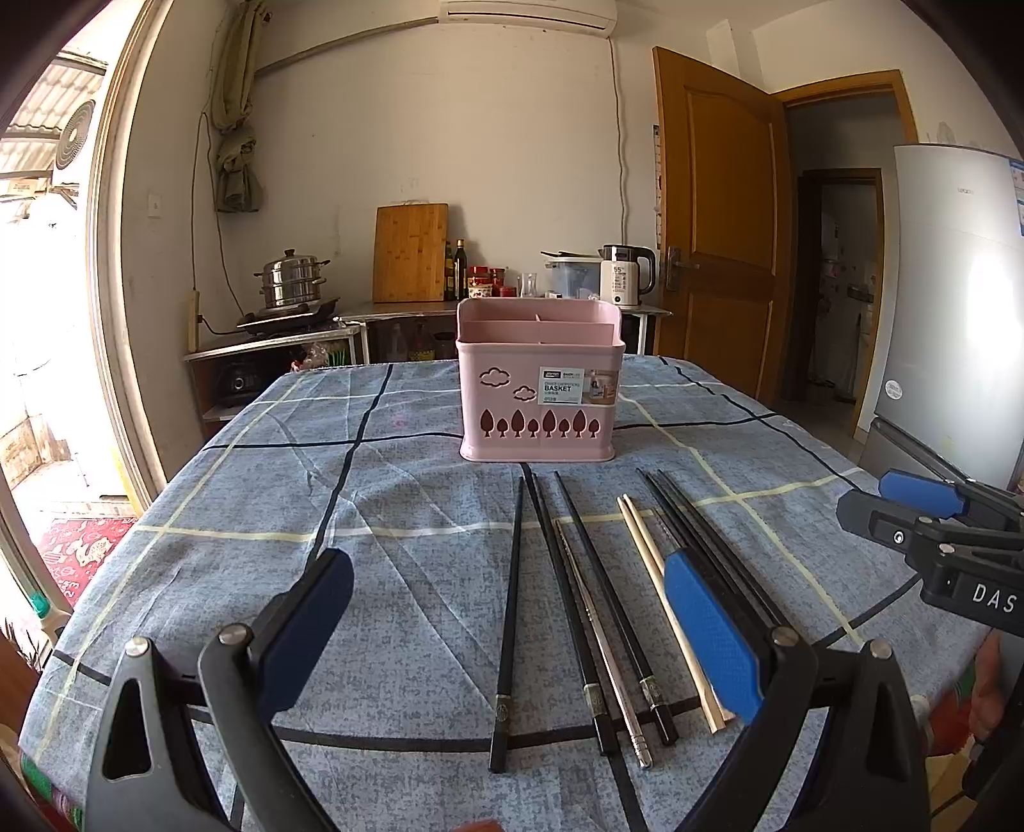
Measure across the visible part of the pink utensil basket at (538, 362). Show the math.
Actual size ≈ 13.6 cm
Edge pixels: (460, 380), (618, 380)
Size in the image = 618 − 460 = 158 px
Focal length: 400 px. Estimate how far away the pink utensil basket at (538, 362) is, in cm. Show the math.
Distance = focal length × actual size / size in the image = 400 × 13.6 / 158 = 34.4 cm
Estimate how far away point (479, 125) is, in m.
1.307
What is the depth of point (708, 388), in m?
0.552
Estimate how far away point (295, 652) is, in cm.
6.7
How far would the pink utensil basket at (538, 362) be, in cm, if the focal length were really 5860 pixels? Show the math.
Distance = focal length × actual size / size in the image = 5860 × 13.6 / 158 = 504.4 cm
